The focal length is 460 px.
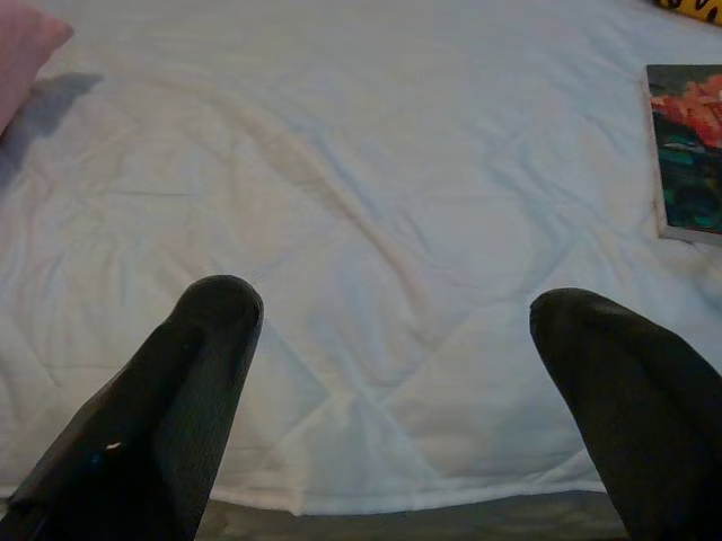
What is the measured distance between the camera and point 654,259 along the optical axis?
0.311 meters

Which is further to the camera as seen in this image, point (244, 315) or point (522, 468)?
point (522, 468)

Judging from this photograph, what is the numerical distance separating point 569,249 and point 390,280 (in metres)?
0.126

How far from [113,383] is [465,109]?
1.328 ft

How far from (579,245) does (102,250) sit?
1.127ft

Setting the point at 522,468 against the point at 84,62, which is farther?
the point at 84,62

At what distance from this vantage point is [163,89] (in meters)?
0.458

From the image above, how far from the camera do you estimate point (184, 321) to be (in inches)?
3.01

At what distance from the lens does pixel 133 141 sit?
1.343 ft

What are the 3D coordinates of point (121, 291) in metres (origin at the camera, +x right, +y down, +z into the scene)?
(-0.169, 0.012, 0.315)

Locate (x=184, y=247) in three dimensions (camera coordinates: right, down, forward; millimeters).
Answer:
(-133, -19, 334)

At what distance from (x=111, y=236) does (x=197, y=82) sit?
0.205 m

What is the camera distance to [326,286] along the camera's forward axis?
0.312m

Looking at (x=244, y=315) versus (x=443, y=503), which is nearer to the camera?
(x=244, y=315)

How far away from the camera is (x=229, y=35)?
1.710ft

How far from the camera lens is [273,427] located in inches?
10.76

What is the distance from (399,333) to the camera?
0.296 m
